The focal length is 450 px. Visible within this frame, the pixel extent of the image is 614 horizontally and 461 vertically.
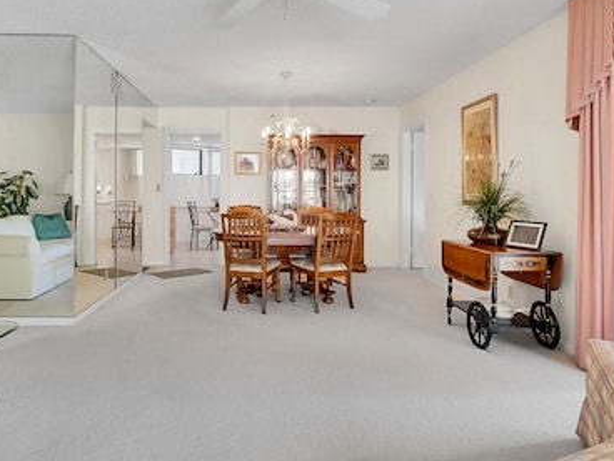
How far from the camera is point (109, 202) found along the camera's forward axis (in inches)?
187

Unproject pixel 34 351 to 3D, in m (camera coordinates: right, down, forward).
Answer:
(-1.93, 0.85, 3.02)

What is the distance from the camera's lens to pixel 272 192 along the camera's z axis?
6574 millimetres

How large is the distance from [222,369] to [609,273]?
2.38 meters

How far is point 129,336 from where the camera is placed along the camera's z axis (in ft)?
11.2

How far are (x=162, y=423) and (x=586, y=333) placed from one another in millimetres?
2562

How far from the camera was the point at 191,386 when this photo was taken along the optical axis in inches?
102

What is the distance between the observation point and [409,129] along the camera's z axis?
6493mm

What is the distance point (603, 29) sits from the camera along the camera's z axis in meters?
2.74

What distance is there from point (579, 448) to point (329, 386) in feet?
3.83

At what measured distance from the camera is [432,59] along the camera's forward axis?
431 centimetres

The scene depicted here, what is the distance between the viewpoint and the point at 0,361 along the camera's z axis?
9.27 feet

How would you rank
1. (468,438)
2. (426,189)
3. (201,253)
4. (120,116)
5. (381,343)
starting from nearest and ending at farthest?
(468,438) < (381,343) < (120,116) < (426,189) < (201,253)

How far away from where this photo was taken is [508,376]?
9.67 feet

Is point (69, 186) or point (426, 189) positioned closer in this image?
point (69, 186)

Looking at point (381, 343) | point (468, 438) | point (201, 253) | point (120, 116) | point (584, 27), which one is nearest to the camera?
point (468, 438)

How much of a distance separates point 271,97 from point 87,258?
314 cm

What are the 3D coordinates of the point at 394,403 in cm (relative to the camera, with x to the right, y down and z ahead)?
(44, 90, 252)

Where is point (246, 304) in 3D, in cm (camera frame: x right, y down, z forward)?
(-64, 73, 455)

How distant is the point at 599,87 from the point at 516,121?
3.33 ft

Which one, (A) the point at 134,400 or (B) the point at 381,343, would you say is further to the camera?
(B) the point at 381,343

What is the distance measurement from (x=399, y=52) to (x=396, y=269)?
3364mm

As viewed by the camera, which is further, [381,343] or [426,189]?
[426,189]
